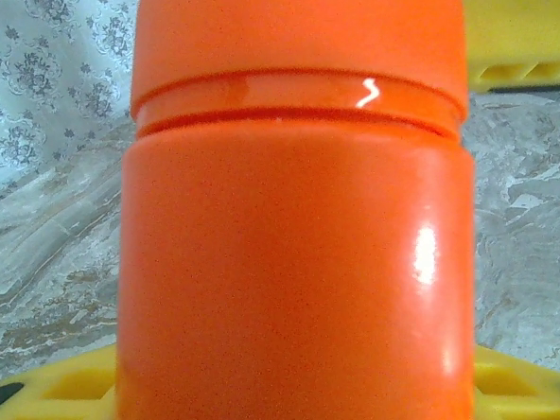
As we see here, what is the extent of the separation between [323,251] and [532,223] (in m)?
0.417

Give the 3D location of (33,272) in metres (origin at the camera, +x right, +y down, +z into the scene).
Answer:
(-0.241, 0.062, 0.363)

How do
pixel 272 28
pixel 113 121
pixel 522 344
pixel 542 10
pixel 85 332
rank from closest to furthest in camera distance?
1. pixel 272 28
2. pixel 542 10
3. pixel 522 344
4. pixel 85 332
5. pixel 113 121

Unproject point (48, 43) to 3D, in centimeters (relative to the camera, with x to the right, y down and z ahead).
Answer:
(-26.8, -19.2, 42.8)

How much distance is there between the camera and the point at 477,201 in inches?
15.72

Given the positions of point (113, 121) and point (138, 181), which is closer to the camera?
point (138, 181)

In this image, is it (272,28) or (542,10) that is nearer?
(272,28)

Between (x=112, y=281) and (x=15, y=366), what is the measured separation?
9.7cm

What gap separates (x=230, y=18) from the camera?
0.151 feet

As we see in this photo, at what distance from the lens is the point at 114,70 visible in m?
0.508

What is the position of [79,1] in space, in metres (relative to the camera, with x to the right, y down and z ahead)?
(-0.237, -0.247, 0.437)

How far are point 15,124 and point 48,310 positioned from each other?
238 millimetres

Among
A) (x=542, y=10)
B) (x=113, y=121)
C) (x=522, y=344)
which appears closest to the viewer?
(x=542, y=10)

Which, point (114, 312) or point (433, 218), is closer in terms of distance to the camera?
point (433, 218)

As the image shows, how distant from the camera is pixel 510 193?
40.4cm

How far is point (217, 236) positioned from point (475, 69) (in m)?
0.100

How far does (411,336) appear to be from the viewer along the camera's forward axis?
0.046m

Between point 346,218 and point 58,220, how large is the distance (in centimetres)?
44.2

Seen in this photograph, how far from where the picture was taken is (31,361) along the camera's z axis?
304 millimetres

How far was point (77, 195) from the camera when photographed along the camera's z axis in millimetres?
434

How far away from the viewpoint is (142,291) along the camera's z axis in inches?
2.00

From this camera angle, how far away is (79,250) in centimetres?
37.9
